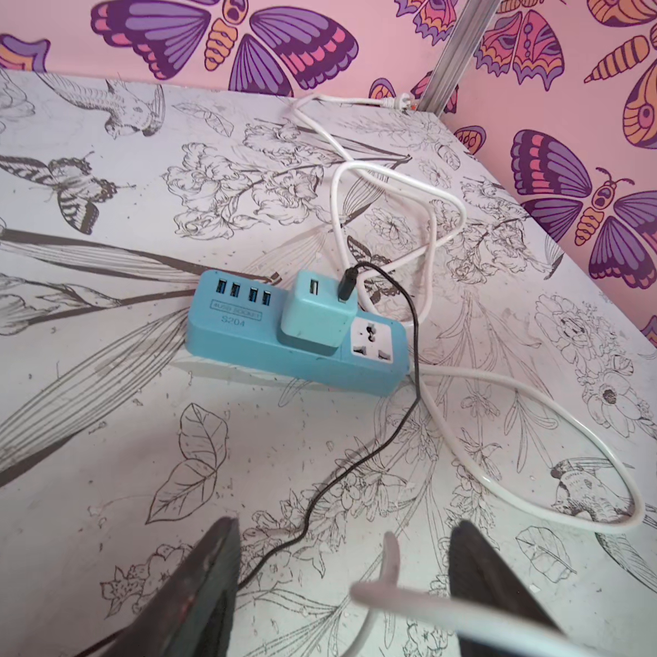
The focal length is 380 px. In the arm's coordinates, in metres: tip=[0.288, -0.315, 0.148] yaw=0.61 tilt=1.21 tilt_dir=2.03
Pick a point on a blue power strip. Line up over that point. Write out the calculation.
Blue power strip: pixel (235, 336)
Spot straight below the gripper: (248, 609)
Gap right in the image ≈ -0.037 m
Gap up in the image ≈ 0.131 m
Image right, in the arm's axes = (cos(yaw), sin(yaw)) = (cos(0.61), sin(0.61)) = (0.820, 0.573)
Image up, in the arm's axes = (-sin(yaw), cos(yaw)) = (-0.573, 0.820)
Move = gap right × image right + gap up × image up = -0.037 × (0.820, 0.573) + 0.131 × (-0.573, 0.820) = (-0.105, 0.086) m
Target = tip + move = (0.288, -0.315) + (-0.105, 0.086) = (0.183, -0.229) m
Distance to move = √((-0.105)² + 0.086²) = 0.136 m
Lined up before the move (within 0.02 m)? 0.136 ≥ 0.02, so no
